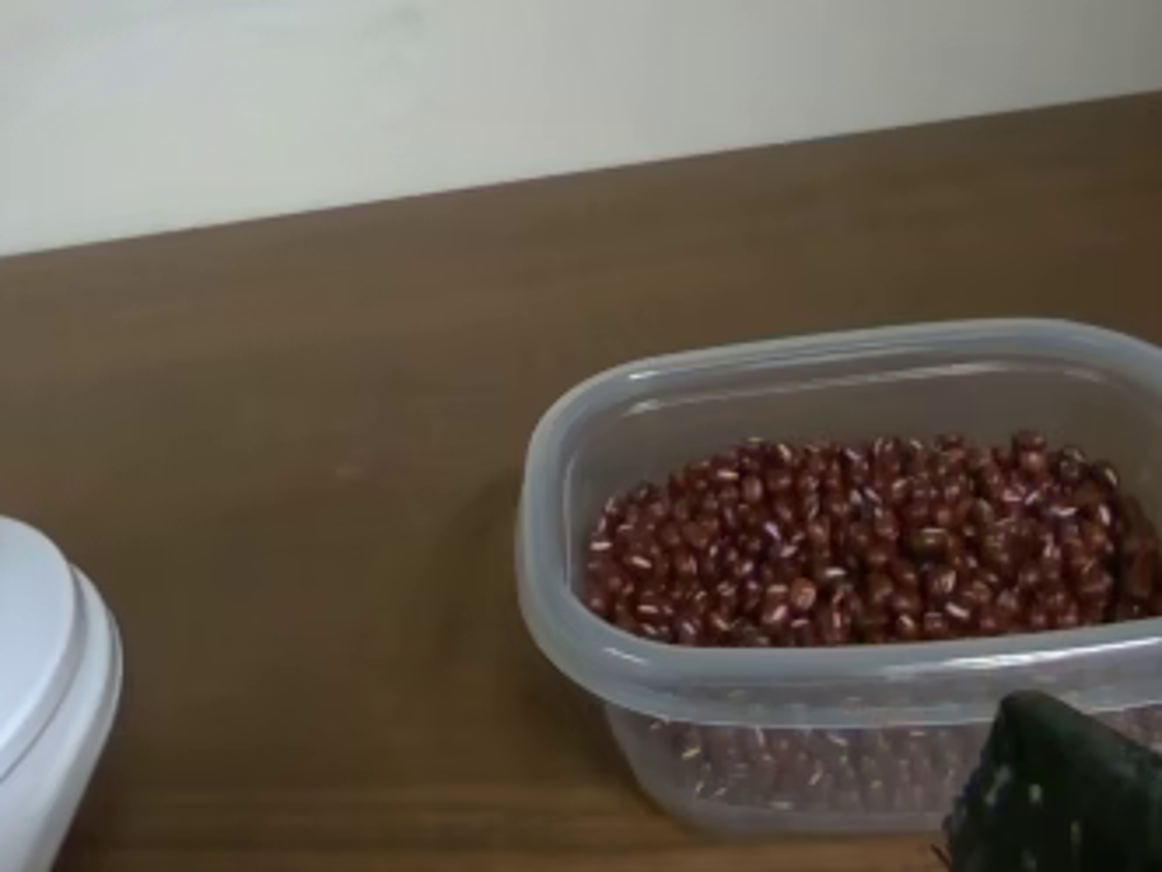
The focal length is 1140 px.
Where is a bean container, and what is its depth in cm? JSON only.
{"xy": [778, 740], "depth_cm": 23.2}
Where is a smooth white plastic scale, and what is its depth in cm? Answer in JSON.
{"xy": [8, 733], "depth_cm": 28.6}
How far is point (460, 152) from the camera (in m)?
0.618
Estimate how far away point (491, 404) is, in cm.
44.1
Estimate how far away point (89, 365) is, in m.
0.529
